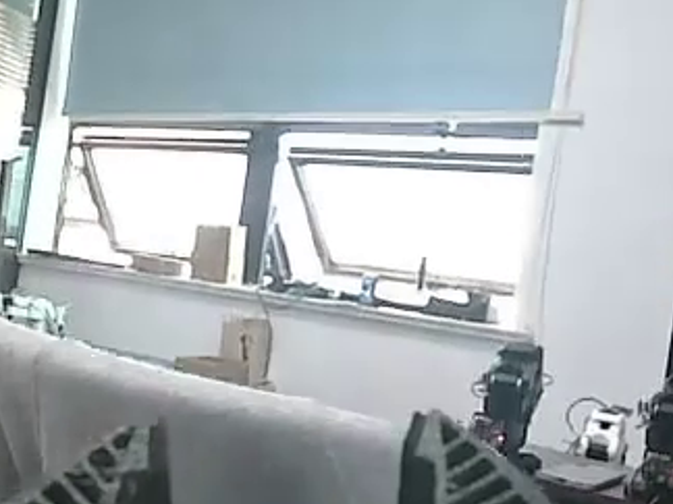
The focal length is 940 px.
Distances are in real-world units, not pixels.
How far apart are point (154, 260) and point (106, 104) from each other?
48.8 centimetres

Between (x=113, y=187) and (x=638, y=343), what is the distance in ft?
5.03

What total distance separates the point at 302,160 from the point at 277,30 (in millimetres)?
346

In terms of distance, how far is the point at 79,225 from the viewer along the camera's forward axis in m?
2.73

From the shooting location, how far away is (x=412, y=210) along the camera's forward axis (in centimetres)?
216.0

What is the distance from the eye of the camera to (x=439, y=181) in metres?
2.13

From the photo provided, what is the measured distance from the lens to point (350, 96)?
7.406ft

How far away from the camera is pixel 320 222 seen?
7.449 ft

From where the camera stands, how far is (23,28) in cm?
272.4

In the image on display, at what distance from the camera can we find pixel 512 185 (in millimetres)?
2041

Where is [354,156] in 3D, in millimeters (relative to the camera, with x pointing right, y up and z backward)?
(41, 226, -2247)

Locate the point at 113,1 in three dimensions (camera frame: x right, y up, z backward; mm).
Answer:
(-645, 727, -2700)

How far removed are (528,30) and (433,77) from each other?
22.7 centimetres

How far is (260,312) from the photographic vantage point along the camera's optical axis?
2332mm

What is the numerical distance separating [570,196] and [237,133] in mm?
921

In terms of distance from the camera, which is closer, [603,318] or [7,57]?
[603,318]

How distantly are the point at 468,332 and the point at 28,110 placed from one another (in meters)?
1.49

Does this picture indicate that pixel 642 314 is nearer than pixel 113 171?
Yes

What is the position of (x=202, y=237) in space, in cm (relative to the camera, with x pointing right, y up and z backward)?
(-35.7, 3.9, -249.4)

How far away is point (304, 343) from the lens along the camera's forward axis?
7.439 feet
